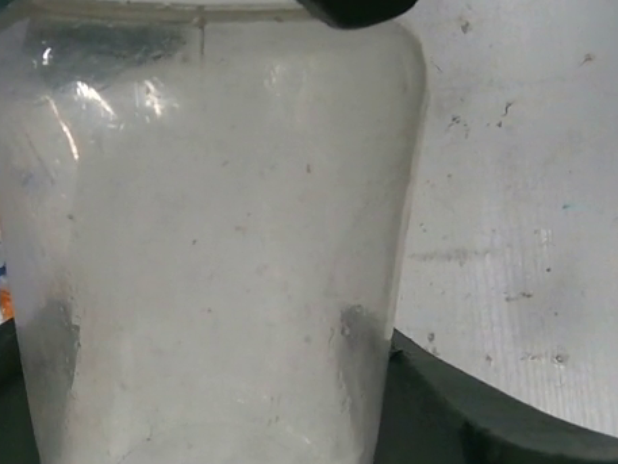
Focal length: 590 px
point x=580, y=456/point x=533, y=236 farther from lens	Point x=533, y=236.
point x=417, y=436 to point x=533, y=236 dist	25.9 centimetres.
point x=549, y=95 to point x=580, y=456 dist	30.9 centimetres.
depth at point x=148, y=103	8.5 centimetres.
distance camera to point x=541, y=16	34.2 centimetres.
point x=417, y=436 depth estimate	10.1 centimetres.
